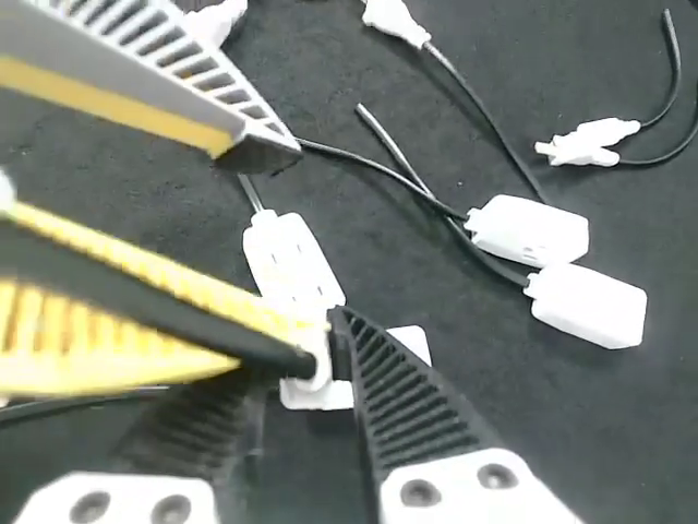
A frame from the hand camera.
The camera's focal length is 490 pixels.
measured distance the spot at x=492, y=321 to the spot at x=32, y=130 (m): 0.243
the spot at x=302, y=32 or the spot at x=32, y=130 farther away: spot at x=302, y=32
the spot at x=206, y=234 z distance from camera (m): 0.235
the spot at x=492, y=321 observed depth (m): 0.246
depth to the spot at x=577, y=278 (m): 0.248
the spot at x=71, y=411/the spot at x=378, y=38 farther from lens: spot at x=378, y=38
3D dist the spot at x=577, y=278 to the spot at x=378, y=38 (m): 0.174
